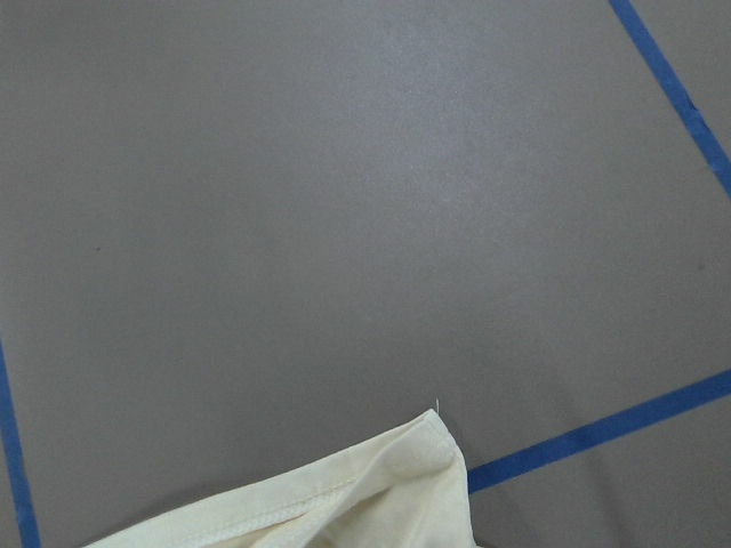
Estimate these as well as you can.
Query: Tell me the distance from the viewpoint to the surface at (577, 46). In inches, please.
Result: I'd estimate 11.5 in.
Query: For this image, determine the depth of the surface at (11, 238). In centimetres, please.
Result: Roughly 31.6 cm.
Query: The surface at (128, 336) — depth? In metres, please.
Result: About 0.290 m.
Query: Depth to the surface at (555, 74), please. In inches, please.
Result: Estimated at 11.4 in.
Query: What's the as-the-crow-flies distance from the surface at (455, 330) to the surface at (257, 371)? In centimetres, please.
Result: 10.4 cm or so.
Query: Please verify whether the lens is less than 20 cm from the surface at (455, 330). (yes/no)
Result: No
